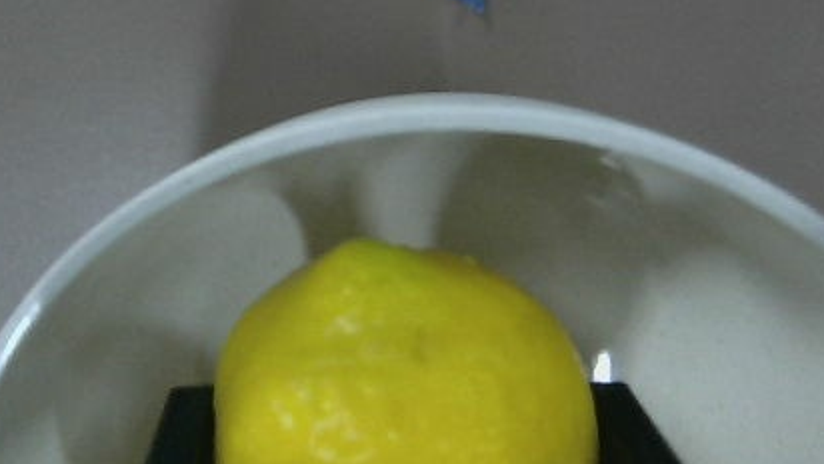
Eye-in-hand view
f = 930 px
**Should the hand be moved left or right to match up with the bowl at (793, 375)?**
The answer is right.

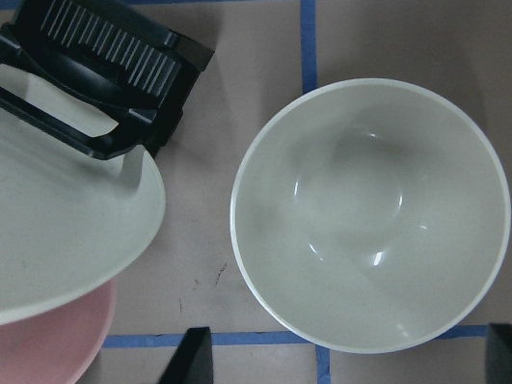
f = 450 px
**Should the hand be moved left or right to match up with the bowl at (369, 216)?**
The answer is right.

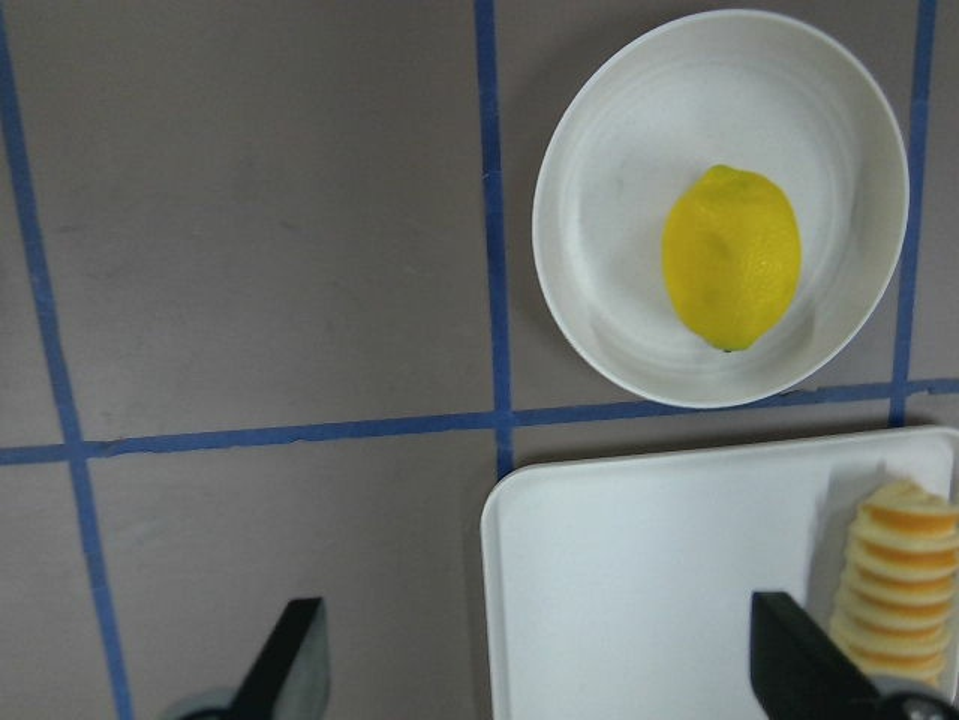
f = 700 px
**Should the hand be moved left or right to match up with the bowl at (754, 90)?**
The answer is right.

